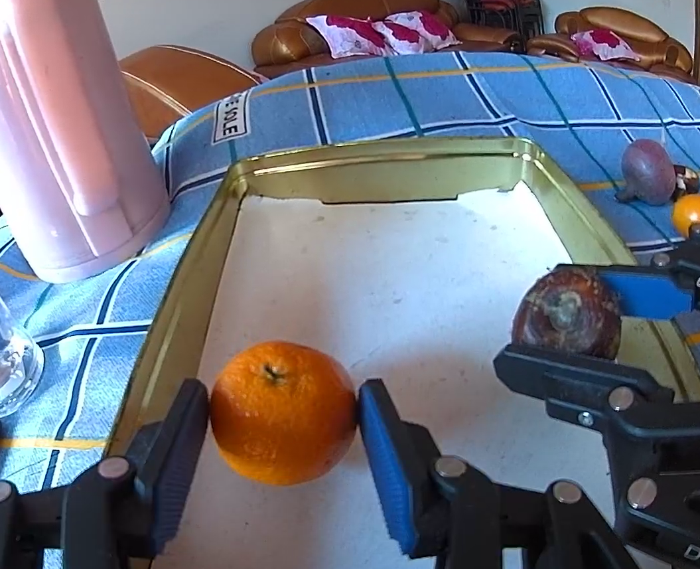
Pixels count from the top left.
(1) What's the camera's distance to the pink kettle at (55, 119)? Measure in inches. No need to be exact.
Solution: 6 inches
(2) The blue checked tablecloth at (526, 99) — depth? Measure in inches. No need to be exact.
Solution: 13 inches
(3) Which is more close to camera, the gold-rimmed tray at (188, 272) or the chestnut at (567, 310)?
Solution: The chestnut
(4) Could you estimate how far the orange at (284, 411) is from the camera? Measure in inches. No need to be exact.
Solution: 4 inches
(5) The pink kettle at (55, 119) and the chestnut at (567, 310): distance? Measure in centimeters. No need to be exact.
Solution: 24 centimeters
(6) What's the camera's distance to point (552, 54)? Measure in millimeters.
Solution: 2622 millimeters
